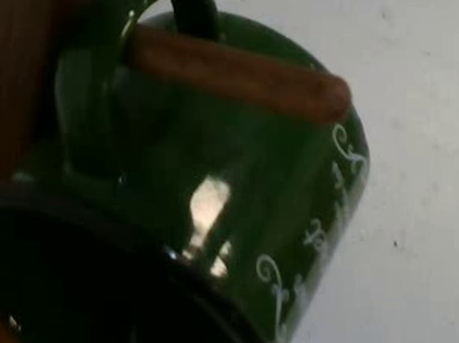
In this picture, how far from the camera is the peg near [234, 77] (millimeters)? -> The camera is 170 millimeters from the peg near [234, 77].
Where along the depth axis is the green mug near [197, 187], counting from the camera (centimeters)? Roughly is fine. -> Close to 19 centimeters.
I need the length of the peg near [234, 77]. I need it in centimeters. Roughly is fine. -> Looks like 4 centimeters.
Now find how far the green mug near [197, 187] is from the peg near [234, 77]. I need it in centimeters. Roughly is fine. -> Looks like 3 centimeters.
